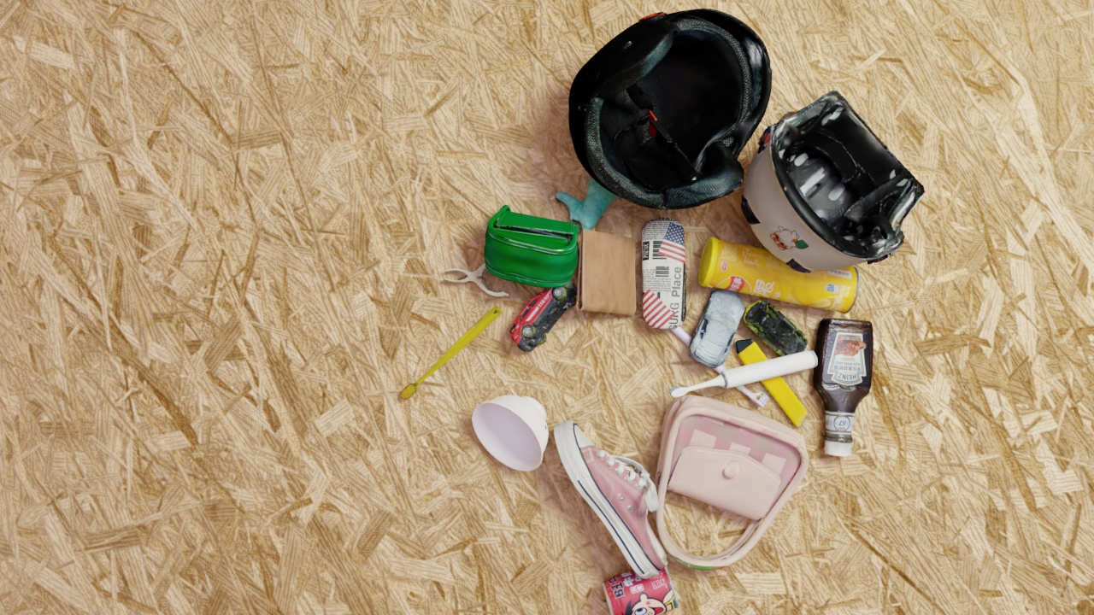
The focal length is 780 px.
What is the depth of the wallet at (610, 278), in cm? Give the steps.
Opposite edges: (607, 233), (607, 313)
Physical size ≈ 11.4 cm
Size in pixels = 313 - 233 = 80 px
Distance = focal length · physical size / size in pixels = 780 · 11.4 / 80 = 111.2 cm
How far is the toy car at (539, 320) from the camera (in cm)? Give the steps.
Opposite edges: (571, 282), (518, 347)
Physical size ≈ 12.0 cm
Size in pixels = √((571 - 518)² + (347 - 282)²) = 84 px
Distance = focal length · physical size / size in pixels = 780 · 12.0 / 84 = 111.4 cm
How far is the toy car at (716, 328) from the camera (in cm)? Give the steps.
Opposite edges: (730, 291), (702, 364)
Physical size ≈ 11.2 cm
Size in pixels = √((730 - 702)² + (364 - 291)²) = 78 px
Distance = focal length · physical size / size in pixels = 780 · 11.2 / 78 = 112.0 cm
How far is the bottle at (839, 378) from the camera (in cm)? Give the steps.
Opposite edges: (847, 319), (836, 455)
Physical size ≈ 19.6 cm
Size in pixels = √((847 - 836)² + (455 - 319)²) = 136 px
Distance = focal length · physical size / size in pixels = 780 · 19.6 / 136 = 112.4 cm
